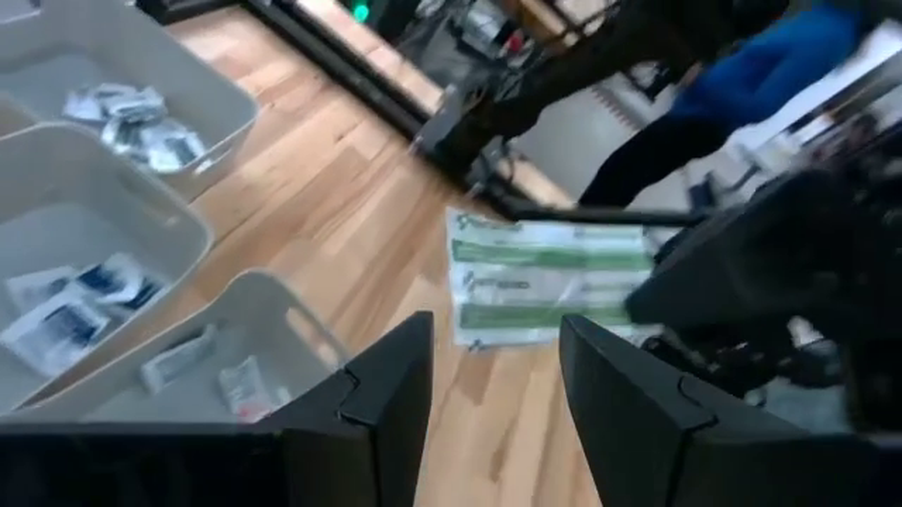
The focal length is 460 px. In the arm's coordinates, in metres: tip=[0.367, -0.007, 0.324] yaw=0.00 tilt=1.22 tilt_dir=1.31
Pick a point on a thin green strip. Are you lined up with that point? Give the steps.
Thin green strip: at (618, 262)
Where the gripper would land, going straight down: below the image
Error right in the image ≈ 0.063 m
Error up in the image ≈ 0.058 m
Image right, in the arm's axes = (cos(yaw), sin(yaw)) = (cos(0.00), sin(0.00)) = (1.000, 0.000)
Image up, in the arm's axes = (-sin(yaw), cos(yaw)) = (0.000, 1.000)
Move = error right * image right + error up * image up = 0.063 * (1.000, 0.000) + 0.058 * (0.000, 1.000) = (0.063, 0.058) m
New position = tip + move = (0.367, -0.007) + (0.063, 0.058) = (0.430, 0.051) m
Length of the move = sqrt(0.063^2 + 0.058^2) = 0.086 m
Lined up (within 0.02 m)? 0.086 >= 0.02, so no
